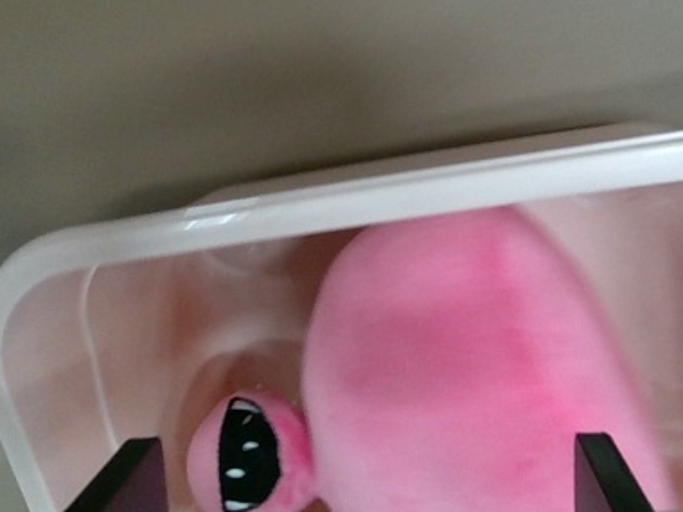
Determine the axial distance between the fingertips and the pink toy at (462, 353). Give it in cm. Roughly 10 cm.
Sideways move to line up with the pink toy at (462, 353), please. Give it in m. 0.03 m right or so.
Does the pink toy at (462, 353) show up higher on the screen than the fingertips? Yes.
